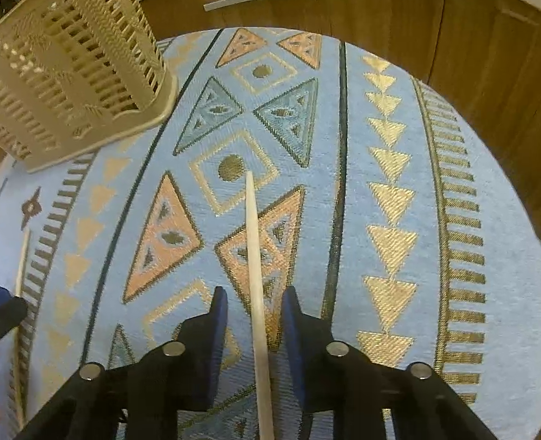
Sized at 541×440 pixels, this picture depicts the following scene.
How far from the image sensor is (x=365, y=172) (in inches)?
6.07

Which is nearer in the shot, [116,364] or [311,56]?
[116,364]

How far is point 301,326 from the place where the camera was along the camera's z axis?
91 mm

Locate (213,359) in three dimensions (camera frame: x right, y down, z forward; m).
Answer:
(-0.016, 0.041, 0.072)

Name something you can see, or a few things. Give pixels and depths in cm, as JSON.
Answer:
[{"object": "basket", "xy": [68, 72], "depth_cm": 13.1}]

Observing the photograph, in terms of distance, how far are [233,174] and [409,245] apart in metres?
0.108

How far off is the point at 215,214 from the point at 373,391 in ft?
0.400

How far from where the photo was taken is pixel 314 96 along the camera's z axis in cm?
18.6

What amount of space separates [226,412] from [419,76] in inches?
22.65

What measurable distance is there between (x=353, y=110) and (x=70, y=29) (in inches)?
7.73

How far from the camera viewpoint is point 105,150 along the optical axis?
19.6 centimetres

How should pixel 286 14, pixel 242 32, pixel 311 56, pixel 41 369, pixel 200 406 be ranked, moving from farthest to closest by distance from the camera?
pixel 286 14, pixel 242 32, pixel 311 56, pixel 41 369, pixel 200 406

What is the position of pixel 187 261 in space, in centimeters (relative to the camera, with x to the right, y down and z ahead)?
(-4.5, 2.2, 14.5)

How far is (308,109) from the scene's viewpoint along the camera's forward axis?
0.181 meters

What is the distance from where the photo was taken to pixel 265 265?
0.138 m

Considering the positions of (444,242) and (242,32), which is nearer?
(444,242)

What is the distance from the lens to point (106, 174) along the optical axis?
183 millimetres

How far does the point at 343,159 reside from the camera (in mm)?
159
